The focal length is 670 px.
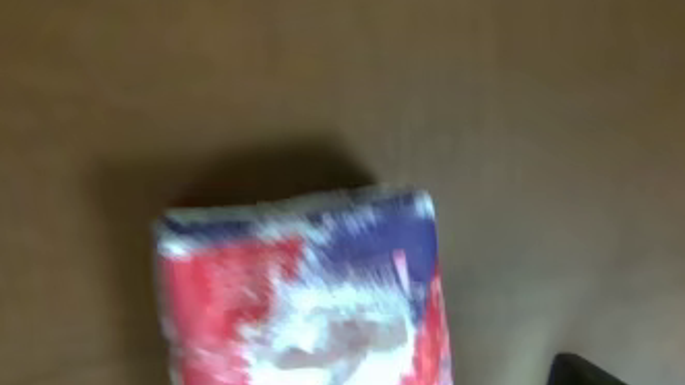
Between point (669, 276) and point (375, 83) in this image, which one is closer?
point (375, 83)

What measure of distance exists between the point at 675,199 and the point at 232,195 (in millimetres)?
295

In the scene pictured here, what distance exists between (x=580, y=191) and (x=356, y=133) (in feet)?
0.504

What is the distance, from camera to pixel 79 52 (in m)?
0.330

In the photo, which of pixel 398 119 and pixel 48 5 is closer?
pixel 48 5

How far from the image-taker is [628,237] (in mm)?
456

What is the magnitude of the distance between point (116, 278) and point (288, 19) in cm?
16.8

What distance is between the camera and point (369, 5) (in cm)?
38.4

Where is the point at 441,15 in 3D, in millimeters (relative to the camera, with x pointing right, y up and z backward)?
(57, 104, -401)

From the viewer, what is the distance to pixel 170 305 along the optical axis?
12.13 inches

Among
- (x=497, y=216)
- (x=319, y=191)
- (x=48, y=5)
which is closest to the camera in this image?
(x=48, y=5)

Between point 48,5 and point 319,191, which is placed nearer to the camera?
point 48,5

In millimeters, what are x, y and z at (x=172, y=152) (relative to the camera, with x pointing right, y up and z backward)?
(-91, 22, -350)

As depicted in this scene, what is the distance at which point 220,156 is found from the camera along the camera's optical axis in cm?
36.0

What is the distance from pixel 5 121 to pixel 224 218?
122mm

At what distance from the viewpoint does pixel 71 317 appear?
33.7cm

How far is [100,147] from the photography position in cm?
33.7

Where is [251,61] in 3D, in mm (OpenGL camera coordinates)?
(-50, 72, -362)

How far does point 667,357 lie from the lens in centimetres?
47.3

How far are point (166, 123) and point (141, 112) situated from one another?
0.014m

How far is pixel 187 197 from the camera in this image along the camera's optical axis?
35.5cm

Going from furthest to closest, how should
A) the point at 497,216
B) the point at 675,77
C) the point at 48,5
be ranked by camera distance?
the point at 675,77
the point at 497,216
the point at 48,5

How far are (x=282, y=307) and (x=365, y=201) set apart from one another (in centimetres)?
6.7
